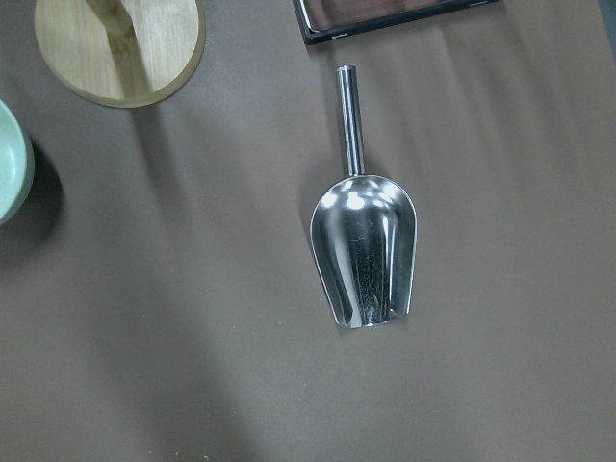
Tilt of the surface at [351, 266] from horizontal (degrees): 12
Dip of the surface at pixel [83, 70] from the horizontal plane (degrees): 2
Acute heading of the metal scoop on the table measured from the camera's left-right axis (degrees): 80
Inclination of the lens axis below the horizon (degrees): 84
